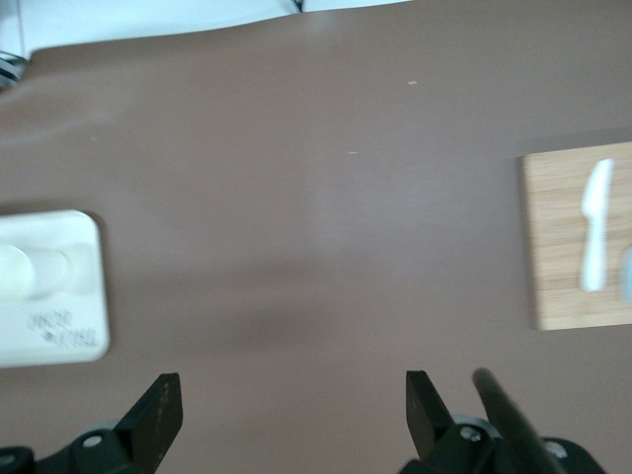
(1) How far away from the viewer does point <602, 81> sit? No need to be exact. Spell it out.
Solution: twenty inches
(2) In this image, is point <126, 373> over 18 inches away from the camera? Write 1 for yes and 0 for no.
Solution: 1
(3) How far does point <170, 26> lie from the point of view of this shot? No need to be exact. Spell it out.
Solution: twenty-two inches
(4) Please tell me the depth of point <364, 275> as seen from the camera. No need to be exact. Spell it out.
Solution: twenty-one inches
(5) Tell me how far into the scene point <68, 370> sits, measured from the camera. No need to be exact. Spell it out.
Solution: twenty-two inches
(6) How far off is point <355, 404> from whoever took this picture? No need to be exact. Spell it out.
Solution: twenty-one inches
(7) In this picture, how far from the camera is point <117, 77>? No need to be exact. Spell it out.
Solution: twenty-two inches
